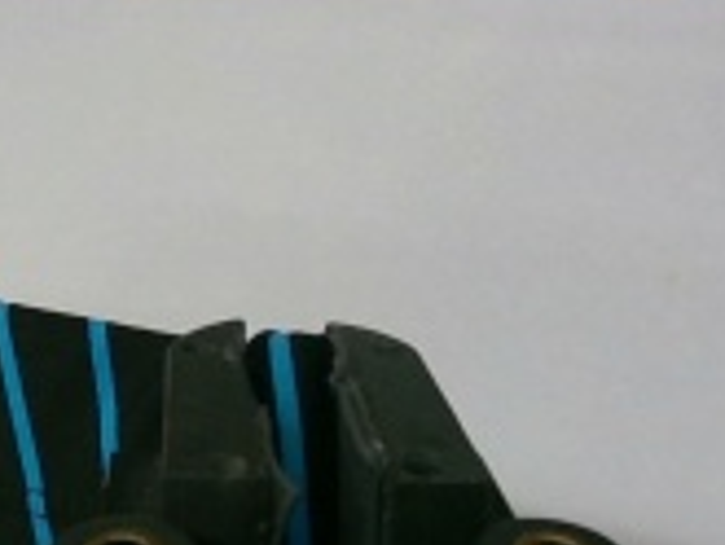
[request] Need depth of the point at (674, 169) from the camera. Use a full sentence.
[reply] The camera sees the point at (674, 169) at a depth of 25.8 cm.
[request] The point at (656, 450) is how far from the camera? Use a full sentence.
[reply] The camera sees the point at (656, 450) at a depth of 20.2 cm.
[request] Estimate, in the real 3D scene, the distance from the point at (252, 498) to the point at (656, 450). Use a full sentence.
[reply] The real-world distance between the point at (252, 498) and the point at (656, 450) is approximately 14.4 cm.
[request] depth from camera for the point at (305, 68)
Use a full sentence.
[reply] The point at (305, 68) has a depth from the camera of 30.3 cm.
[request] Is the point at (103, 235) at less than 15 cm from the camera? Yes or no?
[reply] No.
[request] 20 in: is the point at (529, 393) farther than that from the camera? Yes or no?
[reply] No.
